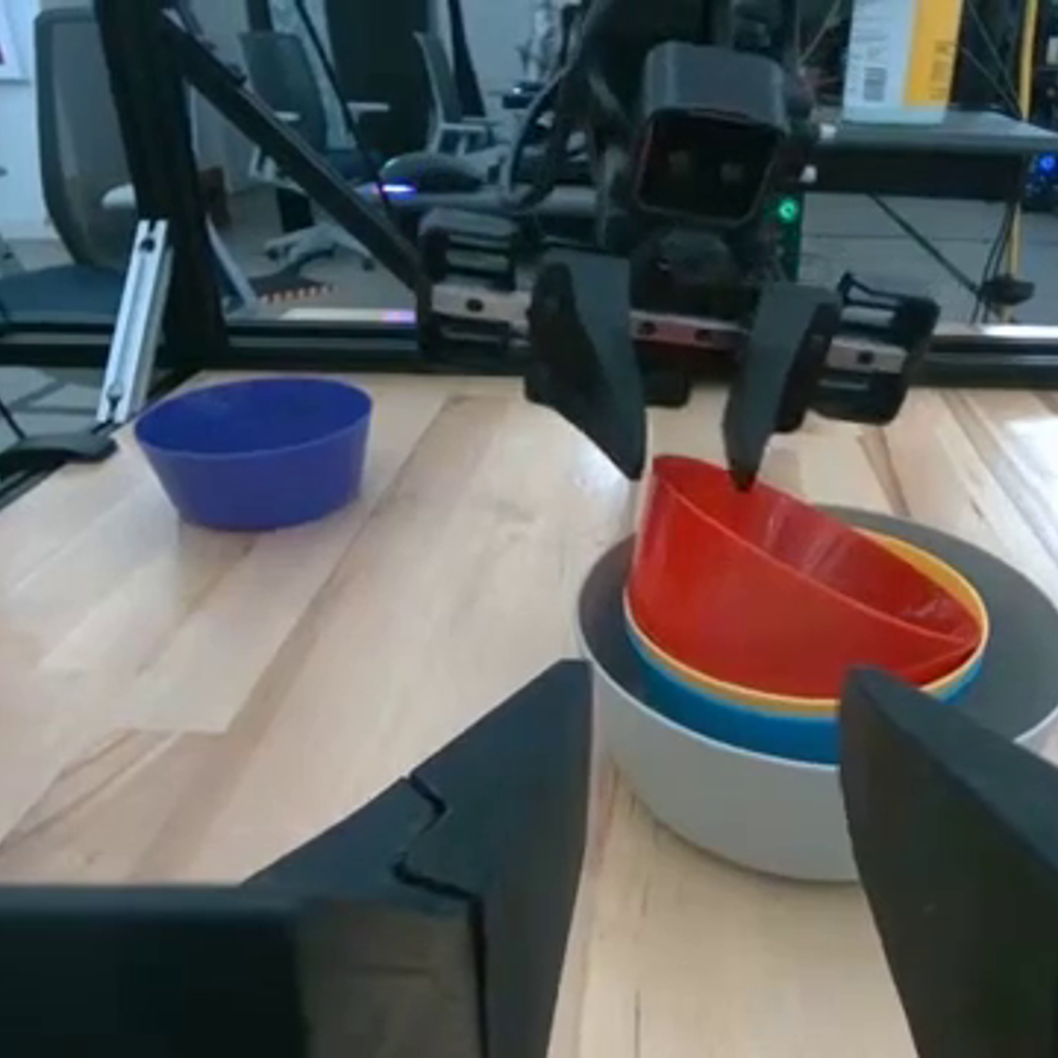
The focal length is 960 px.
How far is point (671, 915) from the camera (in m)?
0.269
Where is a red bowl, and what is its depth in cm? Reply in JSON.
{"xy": [780, 601], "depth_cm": 24.3}
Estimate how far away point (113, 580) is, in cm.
42.7
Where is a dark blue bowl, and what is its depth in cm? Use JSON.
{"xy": [245, 486], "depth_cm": 45.1}
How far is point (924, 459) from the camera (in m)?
0.563
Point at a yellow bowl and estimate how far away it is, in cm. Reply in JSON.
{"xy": [918, 556], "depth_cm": 30.3}
